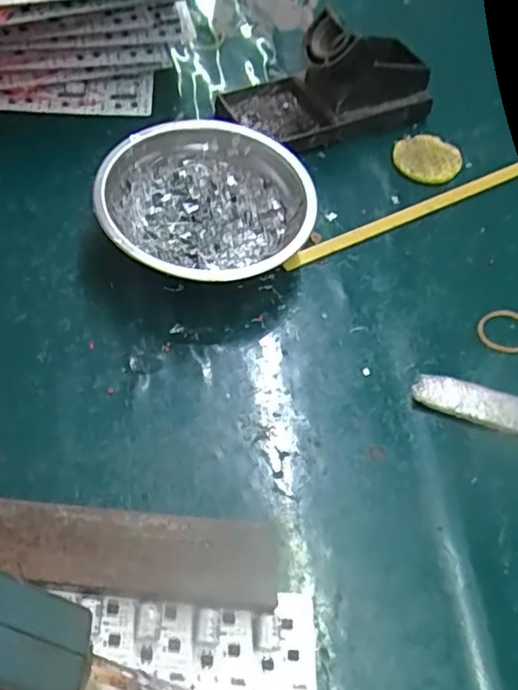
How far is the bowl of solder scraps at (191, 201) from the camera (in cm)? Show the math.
Edge pixels: (91, 198), (317, 198)
Physical size ≈ 13.7 cm
Size in the image = 317 − 91 = 226 px
Focal length ≈ 590 px
Depth = focal length × physical size ÷ size in the image = 590 × 13.7 ÷ 226 = 35.8 cm
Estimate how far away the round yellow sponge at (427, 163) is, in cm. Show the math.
Edge pixels: (392, 158), (462, 158)
Physical size ≈ 5.0 cm
Size in the image = 462 − 392 = 70 px
Depth = focal length × physical size ÷ size in the image = 590 × 5.0 ÷ 70 = 42.1 cm
